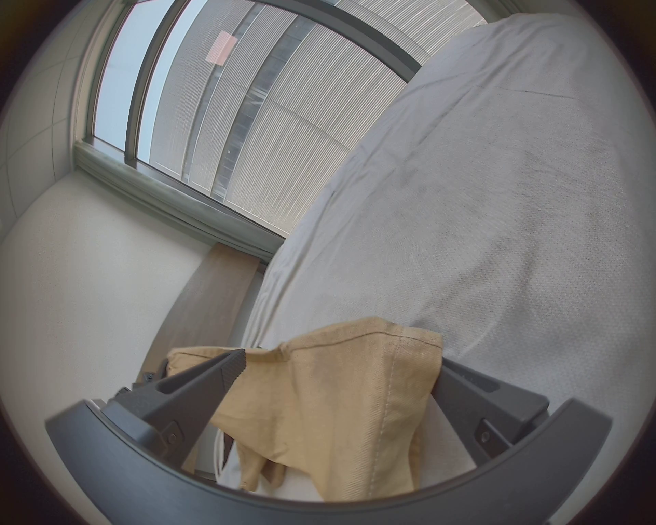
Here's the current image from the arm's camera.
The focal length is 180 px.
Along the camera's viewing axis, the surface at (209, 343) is 32.7 in out.
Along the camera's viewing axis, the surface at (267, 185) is 44.2 in out.
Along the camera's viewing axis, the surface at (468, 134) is 6.3 in out.
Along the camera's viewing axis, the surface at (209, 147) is 37.1 in out.
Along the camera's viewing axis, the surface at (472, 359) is 3.4 in out.
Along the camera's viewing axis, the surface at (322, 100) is 30.5 in out.
